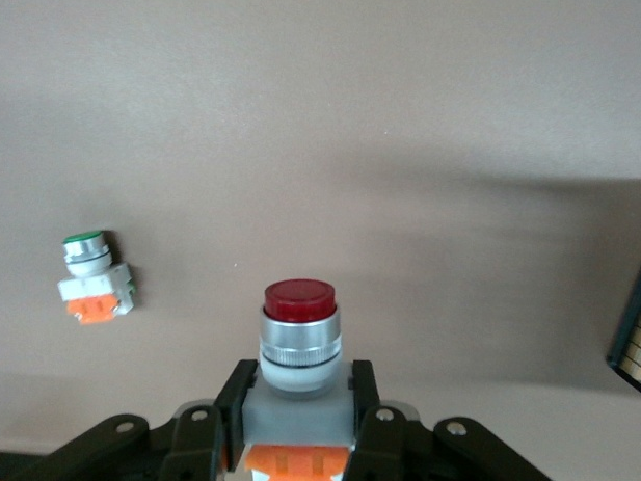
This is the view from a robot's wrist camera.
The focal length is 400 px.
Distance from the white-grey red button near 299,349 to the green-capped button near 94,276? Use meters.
about 0.218 meters
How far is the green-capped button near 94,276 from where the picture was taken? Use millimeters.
about 283 millimeters
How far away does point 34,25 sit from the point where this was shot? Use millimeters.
about 266 millimeters
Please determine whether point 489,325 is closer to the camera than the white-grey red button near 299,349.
nope
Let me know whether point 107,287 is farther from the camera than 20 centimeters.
yep
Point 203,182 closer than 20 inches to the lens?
yep
